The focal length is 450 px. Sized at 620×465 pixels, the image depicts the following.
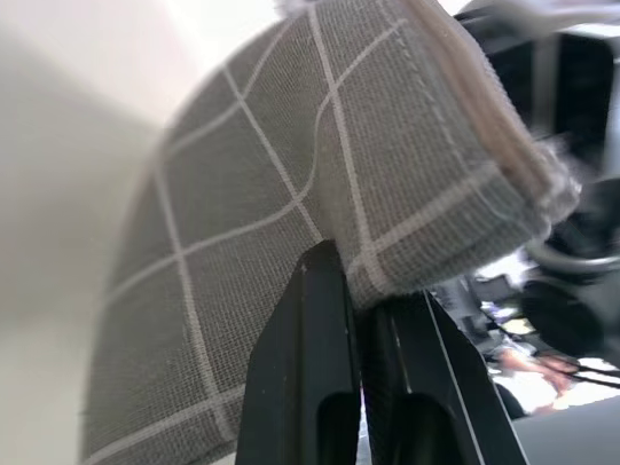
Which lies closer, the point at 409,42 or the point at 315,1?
the point at 409,42

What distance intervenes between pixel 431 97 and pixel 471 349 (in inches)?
1.65

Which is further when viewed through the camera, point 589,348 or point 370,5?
point 589,348

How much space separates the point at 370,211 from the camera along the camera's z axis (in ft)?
0.244

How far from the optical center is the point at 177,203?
0.139 meters

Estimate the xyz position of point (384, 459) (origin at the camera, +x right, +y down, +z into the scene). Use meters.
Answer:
(0.011, 0.033, 0.065)

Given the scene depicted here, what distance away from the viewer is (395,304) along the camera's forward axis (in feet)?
0.223

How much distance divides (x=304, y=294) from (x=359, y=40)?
6.3 centimetres

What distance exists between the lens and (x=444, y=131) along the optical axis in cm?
7.2

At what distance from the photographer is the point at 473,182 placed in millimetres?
65

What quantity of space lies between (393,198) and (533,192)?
0.067ft

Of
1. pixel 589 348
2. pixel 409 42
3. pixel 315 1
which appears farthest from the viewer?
pixel 589 348

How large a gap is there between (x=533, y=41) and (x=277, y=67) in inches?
3.36

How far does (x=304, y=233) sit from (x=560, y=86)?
0.101 metres

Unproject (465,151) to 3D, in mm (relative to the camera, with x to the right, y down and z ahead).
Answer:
(24, -12, 68)

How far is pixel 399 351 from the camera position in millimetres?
63

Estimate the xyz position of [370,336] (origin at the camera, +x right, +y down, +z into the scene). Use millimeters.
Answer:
(9, 16, 69)

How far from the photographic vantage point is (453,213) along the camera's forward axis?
66 millimetres

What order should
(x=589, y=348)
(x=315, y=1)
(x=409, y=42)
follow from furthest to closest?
(x=589, y=348) > (x=315, y=1) > (x=409, y=42)

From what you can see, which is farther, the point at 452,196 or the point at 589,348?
the point at 589,348

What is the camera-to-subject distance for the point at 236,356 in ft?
0.303

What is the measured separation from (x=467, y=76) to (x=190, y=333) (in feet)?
0.252

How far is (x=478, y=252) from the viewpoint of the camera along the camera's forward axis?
0.222 feet
